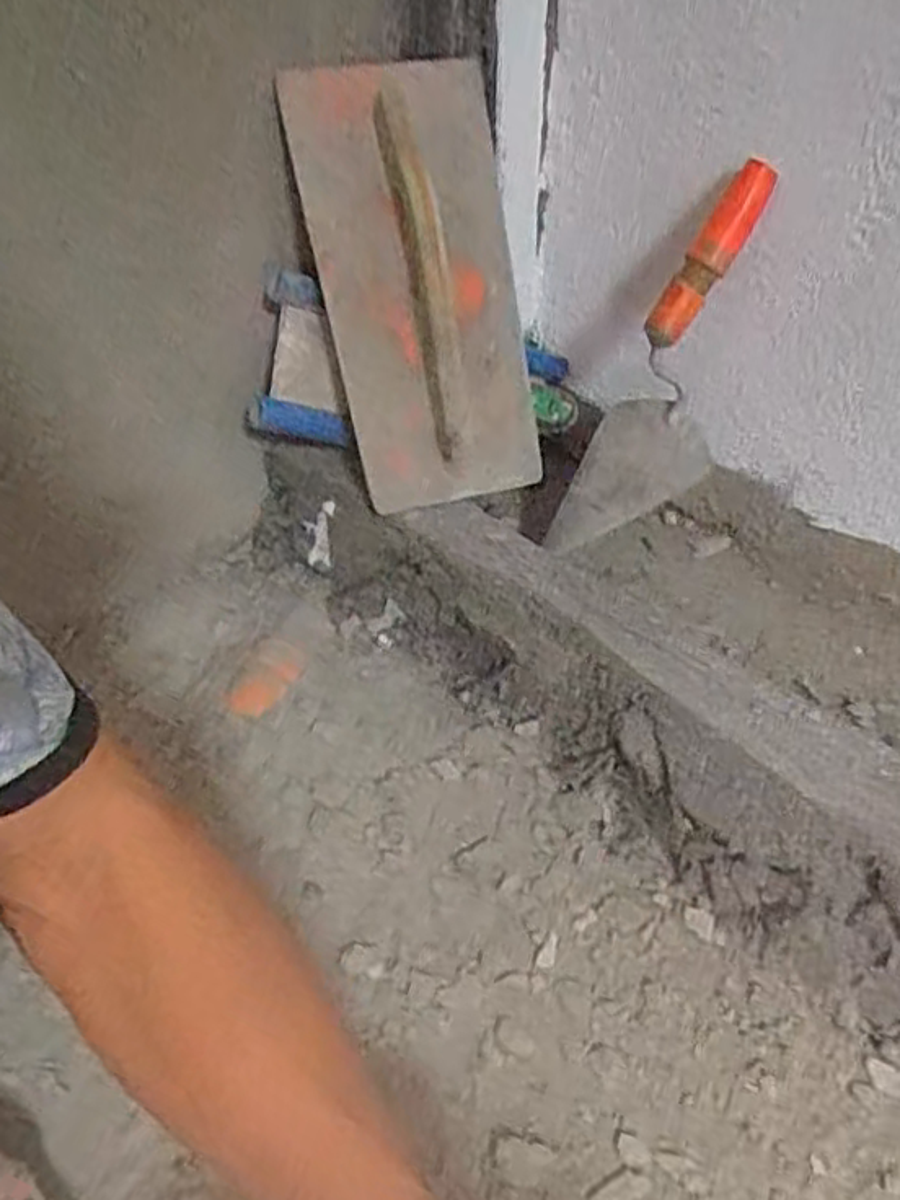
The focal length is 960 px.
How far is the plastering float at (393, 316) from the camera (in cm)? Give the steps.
Endpoints: (373, 63), (458, 502)
Physical size ≈ 33.9 cm
Size in pixels = √((458 − 373)² + (502 − 63)²) = 447 px
Distance from the camera = focal length × physical size / size in pixels = 960 × 33.9 / 447 = 72.8 cm
